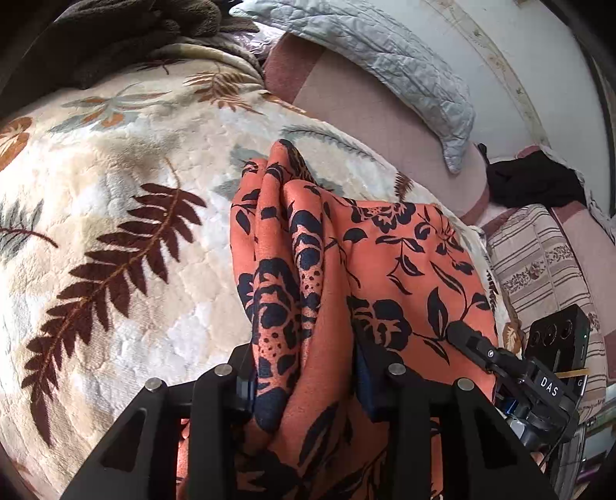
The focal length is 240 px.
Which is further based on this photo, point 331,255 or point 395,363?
point 331,255

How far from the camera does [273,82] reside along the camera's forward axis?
390 mm

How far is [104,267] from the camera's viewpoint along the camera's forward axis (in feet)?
0.352

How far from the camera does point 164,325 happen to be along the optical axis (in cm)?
12.3

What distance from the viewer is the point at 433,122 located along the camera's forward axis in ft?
1.321

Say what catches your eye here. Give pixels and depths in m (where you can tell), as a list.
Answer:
- dark brown fleece (115, 34)
- grey quilted pillow (385, 57)
- striped cushion (539, 269)
- cream leaf-patterned blanket (115, 192): 0.122 m
- pink headboard (366, 115): 0.434 m

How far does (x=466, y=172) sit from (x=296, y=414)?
2.385 ft

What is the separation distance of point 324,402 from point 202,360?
0.090 meters

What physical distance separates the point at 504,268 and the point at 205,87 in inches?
37.28

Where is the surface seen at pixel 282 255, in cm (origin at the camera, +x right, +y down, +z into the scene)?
(-1.1, -0.4, 10.2)

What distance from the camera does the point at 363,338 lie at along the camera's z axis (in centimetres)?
9.7

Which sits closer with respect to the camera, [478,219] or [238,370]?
[238,370]

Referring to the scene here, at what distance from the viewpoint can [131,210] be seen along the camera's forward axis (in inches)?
5.22

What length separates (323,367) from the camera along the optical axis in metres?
0.079

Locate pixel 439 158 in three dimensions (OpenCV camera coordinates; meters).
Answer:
(0.339, -0.273, 0.495)

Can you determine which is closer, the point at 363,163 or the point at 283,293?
the point at 283,293

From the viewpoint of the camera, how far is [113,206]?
0.121 meters

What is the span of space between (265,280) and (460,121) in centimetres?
56.5
